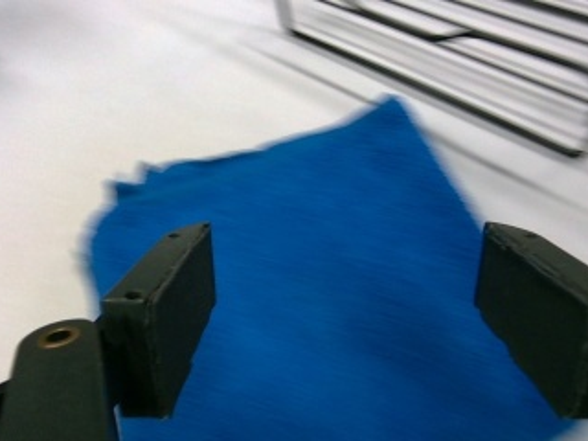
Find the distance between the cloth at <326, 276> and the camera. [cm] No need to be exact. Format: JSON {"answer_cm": 17}
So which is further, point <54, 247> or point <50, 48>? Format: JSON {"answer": "point <50, 48>"}
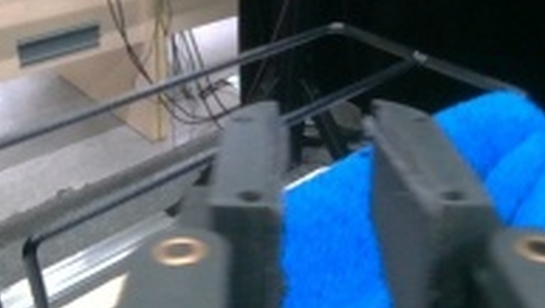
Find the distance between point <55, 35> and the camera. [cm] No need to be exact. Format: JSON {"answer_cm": 142}
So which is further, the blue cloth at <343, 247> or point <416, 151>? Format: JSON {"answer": "blue cloth at <343, 247>"}
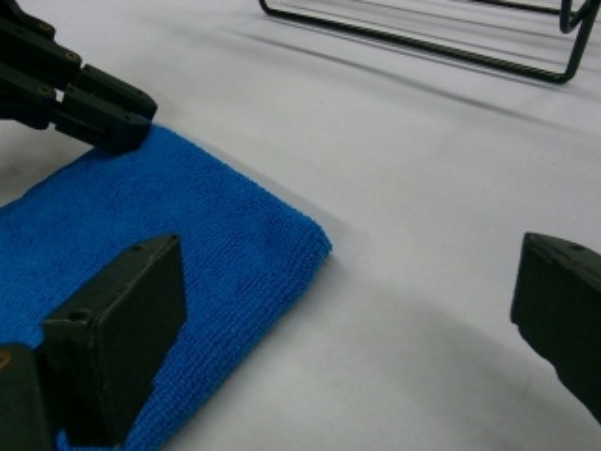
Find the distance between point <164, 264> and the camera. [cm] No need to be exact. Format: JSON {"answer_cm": 9}
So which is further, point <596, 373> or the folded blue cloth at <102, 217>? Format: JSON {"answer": "folded blue cloth at <102, 217>"}
